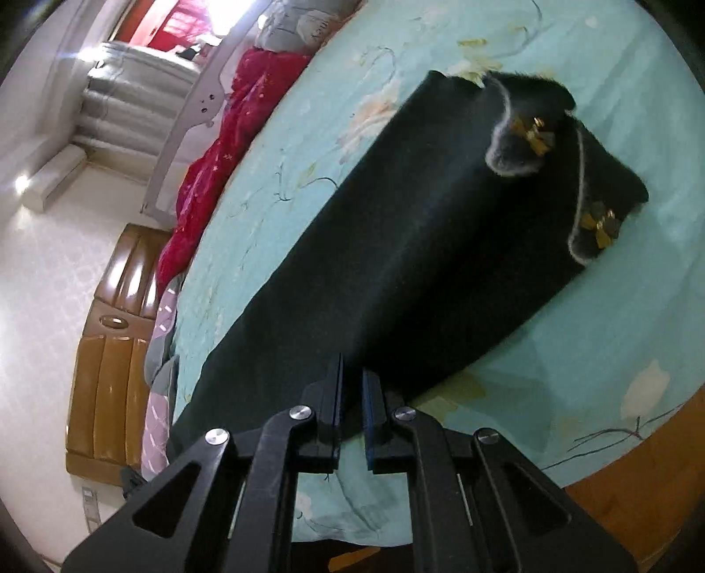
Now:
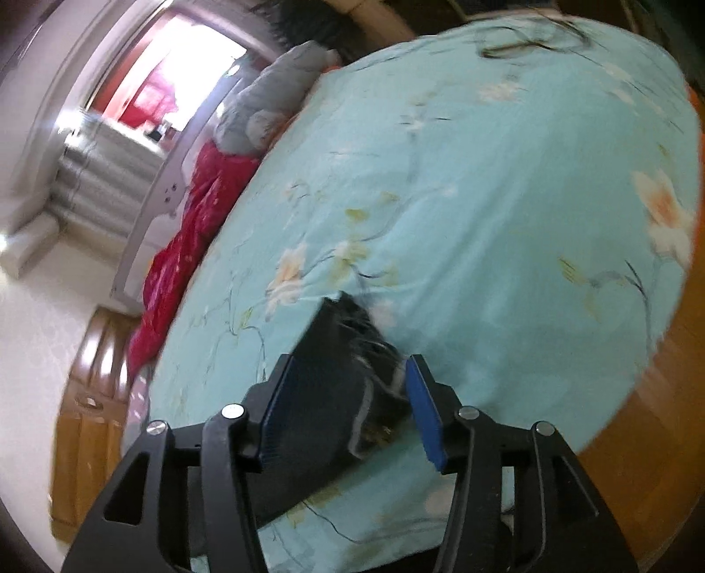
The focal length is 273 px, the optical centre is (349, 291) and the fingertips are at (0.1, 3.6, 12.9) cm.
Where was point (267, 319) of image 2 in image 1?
[343, 161]
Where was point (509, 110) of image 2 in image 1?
out of view
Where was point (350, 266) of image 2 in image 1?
[479, 74]
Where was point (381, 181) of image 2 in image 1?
[502, 16]
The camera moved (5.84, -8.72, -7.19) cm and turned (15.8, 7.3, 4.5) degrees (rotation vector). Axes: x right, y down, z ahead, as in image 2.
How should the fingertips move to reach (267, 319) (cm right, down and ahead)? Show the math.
Same point in image 1: (343, 161)
Lens distortion: too large to triangulate
Estimated depth ≈ 32.7 cm
Right of the camera ≈ -10.1 cm
Down from the camera ≈ 3.5 cm
From the fingertips = (right, down, depth) − fingertips = (-10.1, 3.5, 32.7) − (0.1, 3.6, 12.9) = (-10.2, -0.1, 19.8) cm
Between the fingers? no
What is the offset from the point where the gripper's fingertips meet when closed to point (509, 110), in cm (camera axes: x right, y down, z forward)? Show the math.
Same point in image 1: out of view, so can't triangulate
Estimated depth ≈ 16.7 cm
Right of the camera ≈ 14.0 cm
Down from the camera ≈ -15.8 cm
From the fingertips = (right, down, depth) − fingertips = (14.0, -15.8, 16.7) − (0.1, 3.6, 12.9) = (13.9, -19.4, 3.8) cm
Between the fingers? no
